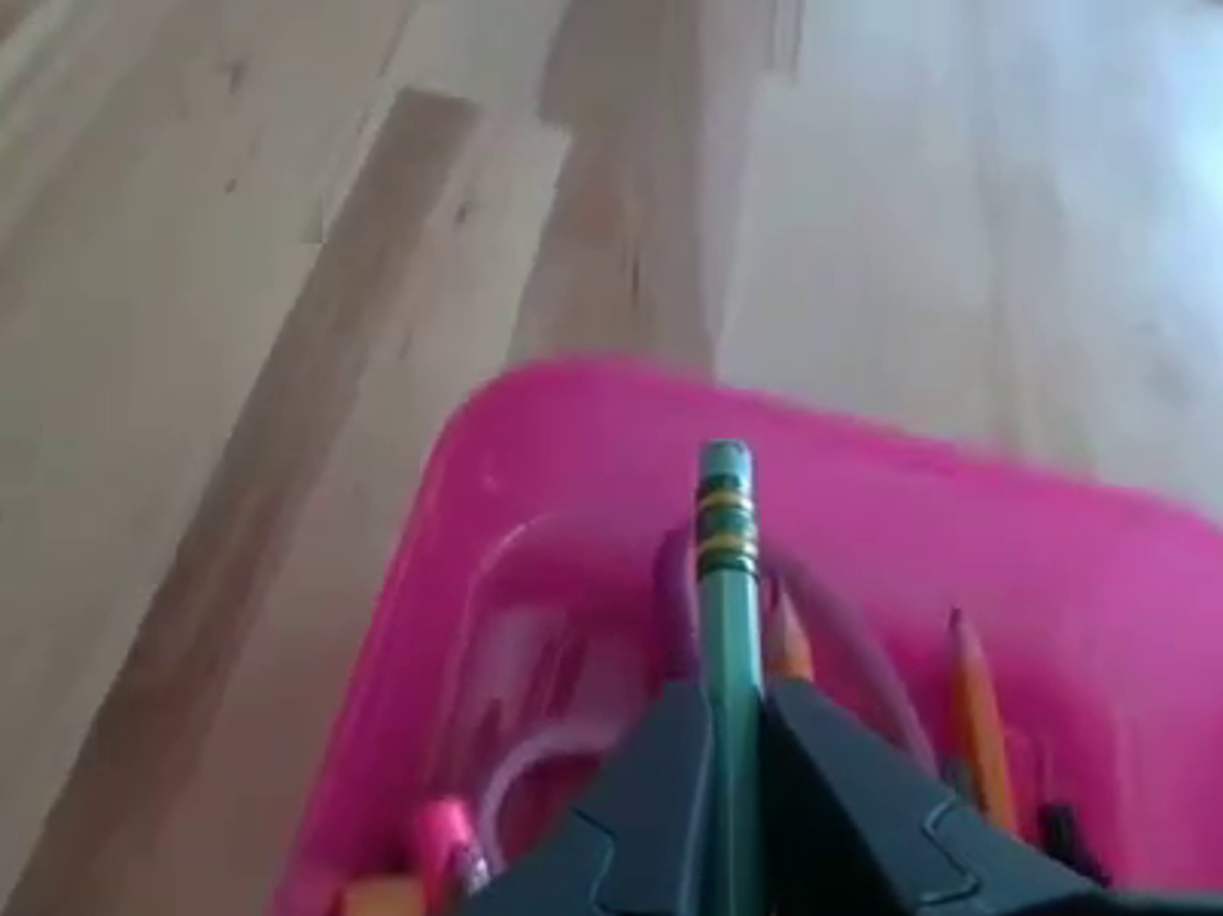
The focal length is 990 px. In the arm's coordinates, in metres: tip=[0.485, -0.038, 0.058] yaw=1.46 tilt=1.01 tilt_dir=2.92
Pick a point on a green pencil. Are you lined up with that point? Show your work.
Green pencil: at (725, 534)
Spot straight below the gripper: (638, 877)
Error right in the image ~ -0.001 m
Error up in the image ~ 0.019 m
Image right, in the arm's axes = (cos(yaw), sin(yaw)) = (cos(1.46), sin(1.46)) = (0.111, 0.994)
Image up, in the arm's axes = (-sin(yaw), cos(yaw)) = (-0.994, 0.111)
Move = error right * image right + error up * image up = -0.001 * (0.111, 0.994) + 0.019 * (-0.994, 0.111) = (-0.019, 0.001) m
Goal = tip + move = (0.485, -0.038) + (-0.019, 0.001) = (0.466, -0.037) m
Distance to move = sqrt((-0.019)**2 + 0.001**2) = 0.019 m
Lined up (within 0.02 m)? 0.019 < 0.02, so yes
